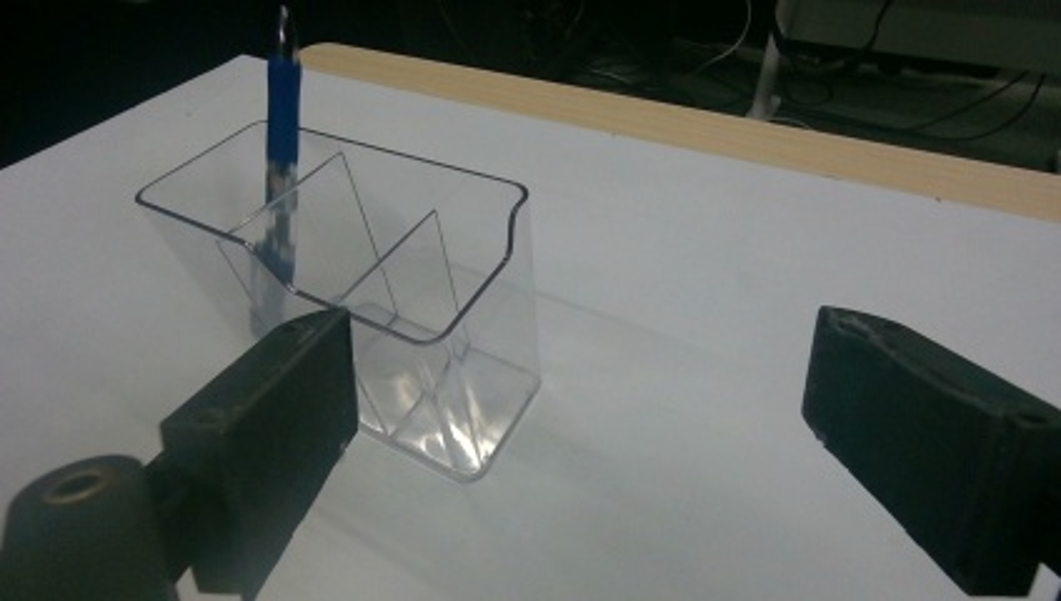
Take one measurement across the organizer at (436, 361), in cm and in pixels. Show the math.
True size ≈ 15.8 cm
Edge pixels: (203, 153), (540, 370)
Size in the image = √((540 − 203)² + (370 − 153)²) = 401 px
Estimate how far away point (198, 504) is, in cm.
6.0
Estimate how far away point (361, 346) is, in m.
0.17
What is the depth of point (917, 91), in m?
1.66
